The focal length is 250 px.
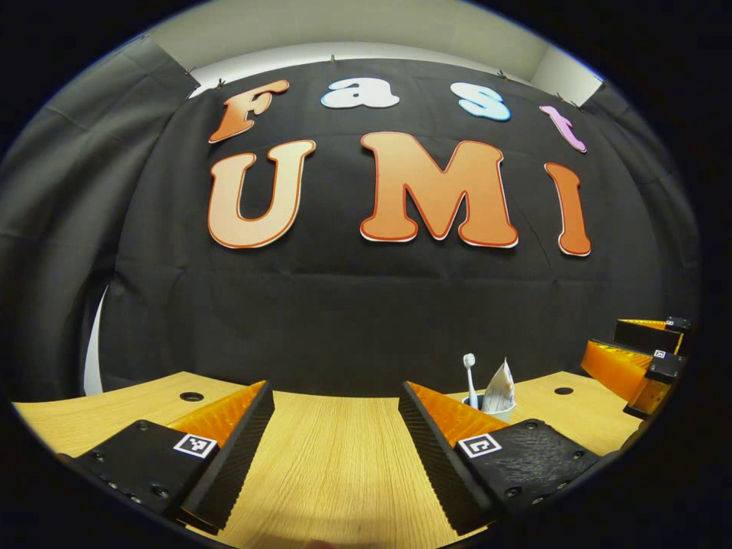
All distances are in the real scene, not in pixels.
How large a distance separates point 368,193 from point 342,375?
1.371 ft

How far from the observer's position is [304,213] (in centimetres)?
46.9

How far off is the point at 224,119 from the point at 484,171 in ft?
2.445

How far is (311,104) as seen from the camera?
0.503 m

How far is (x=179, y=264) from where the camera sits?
1.571ft

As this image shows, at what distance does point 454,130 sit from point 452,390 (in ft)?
2.264

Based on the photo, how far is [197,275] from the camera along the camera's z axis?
473 millimetres

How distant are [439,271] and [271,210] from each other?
1.205 ft

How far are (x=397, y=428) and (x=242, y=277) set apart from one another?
0.479 meters

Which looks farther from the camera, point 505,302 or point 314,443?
point 505,302

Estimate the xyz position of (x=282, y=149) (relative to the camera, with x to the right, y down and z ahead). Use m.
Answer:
(-0.186, -0.339, 0.484)

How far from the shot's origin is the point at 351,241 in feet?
1.508

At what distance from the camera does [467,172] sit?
1.501 feet

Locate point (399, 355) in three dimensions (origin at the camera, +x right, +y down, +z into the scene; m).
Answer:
(0.068, 0.177, 0.448)

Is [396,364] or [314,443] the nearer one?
[314,443]

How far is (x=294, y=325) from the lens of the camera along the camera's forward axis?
0.456 metres

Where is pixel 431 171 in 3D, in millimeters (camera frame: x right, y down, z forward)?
(145, -246, 463)

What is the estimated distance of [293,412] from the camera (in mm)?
428

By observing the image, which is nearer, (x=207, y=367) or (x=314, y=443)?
(x=314, y=443)

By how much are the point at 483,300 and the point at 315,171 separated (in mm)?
464

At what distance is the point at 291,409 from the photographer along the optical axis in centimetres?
43.7
